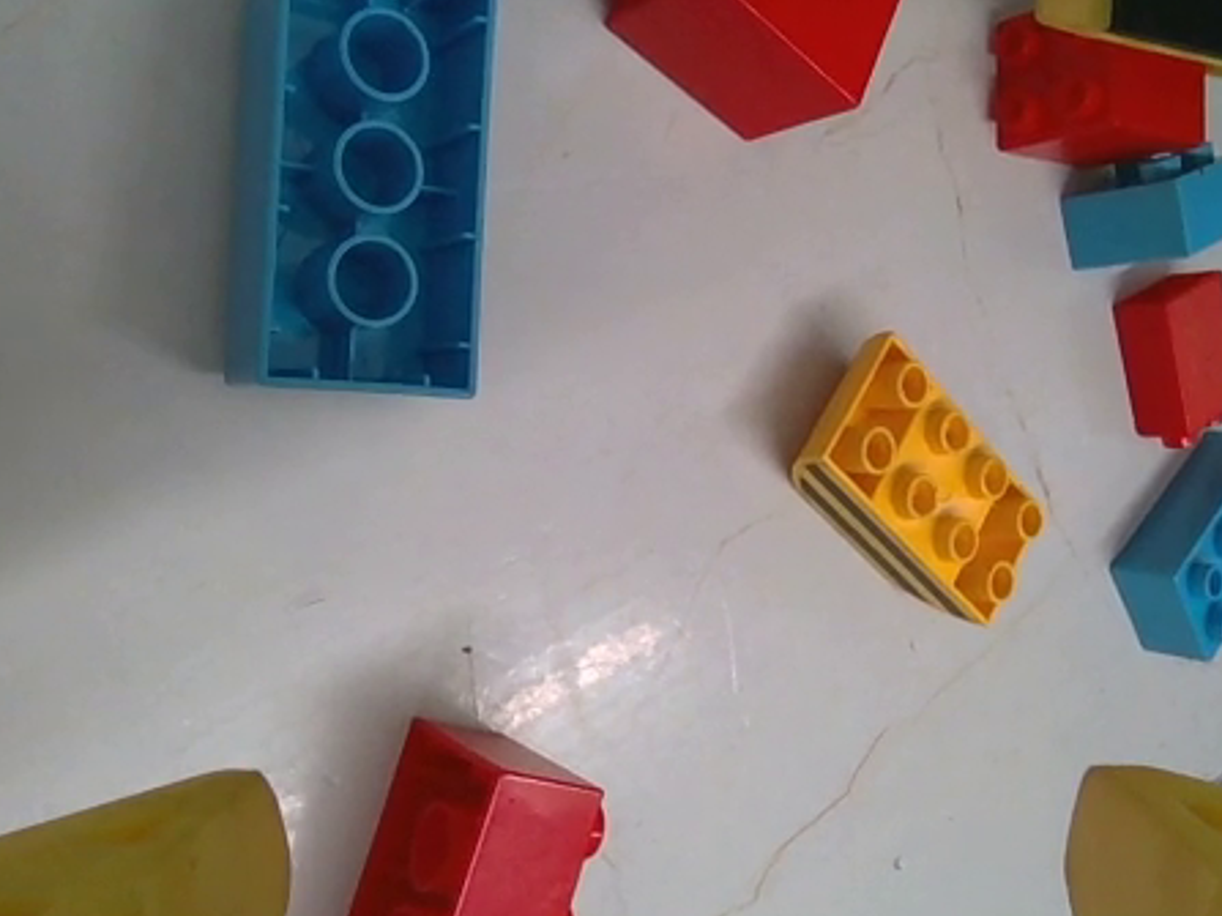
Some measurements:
right or left: to end up in the horizontal centre of the frame, which way does the long blue brick @ <367, 28> move?
Right
With the red cube @ <1176, 324> as the destination, does the long blue brick @ <367, 28> travel closer to the camera or farther from the camera?
Farther
The long blue brick @ <367, 28>: which way does the red cube @ <1176, 324> have to move to get there, right or left?
Left
Versus the yellow brick @ <895, 466>, is the long blue brick @ <367, 28> further right or further left in the image?
Left
Does the yellow brick @ <895, 466> measure less than 4.8 cm in width? Yes or no?
Yes
Which way, up or down in the image, would the long blue brick @ <367, 28> have to slide to end up at the yellow brick @ <895, 466>?
Down
